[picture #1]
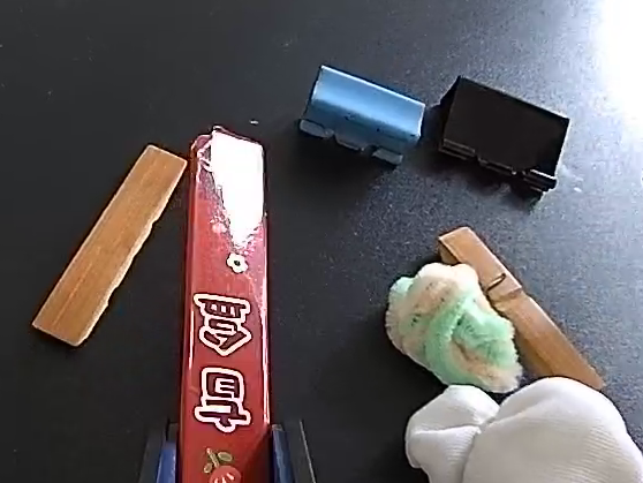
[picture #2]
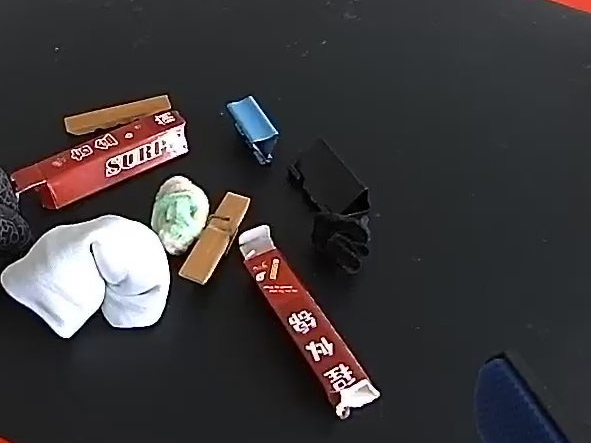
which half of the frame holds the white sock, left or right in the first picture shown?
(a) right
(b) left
a
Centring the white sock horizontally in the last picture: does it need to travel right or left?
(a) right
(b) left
a
